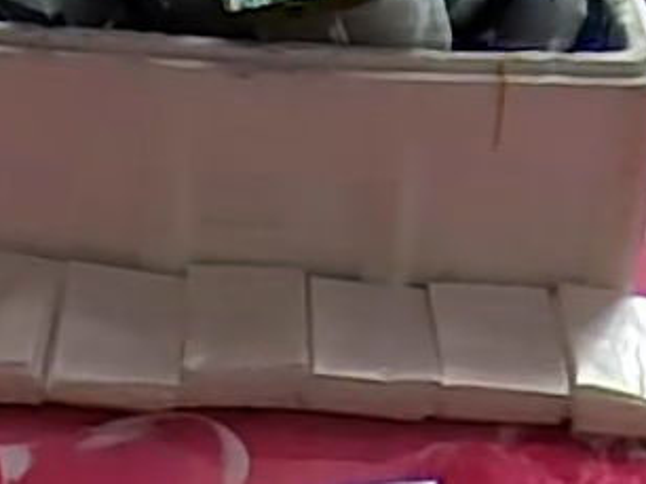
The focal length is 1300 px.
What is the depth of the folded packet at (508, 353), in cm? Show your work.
Edge pixels: (439, 353), (565, 353)
True size ≈ 6.4 cm
Size in the image = 565 - 439 = 126 px
Depth = focal length · true size / size in the image = 1300 · 6.4 / 126 = 66.0 cm
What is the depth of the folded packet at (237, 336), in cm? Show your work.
Edge pixels: (244, 265), (244, 406)
True size ≈ 7.2 cm
Size in the image = 406 - 265 = 141 px
Depth = focal length · true size / size in the image = 1300 · 7.2 / 141 = 66.4 cm
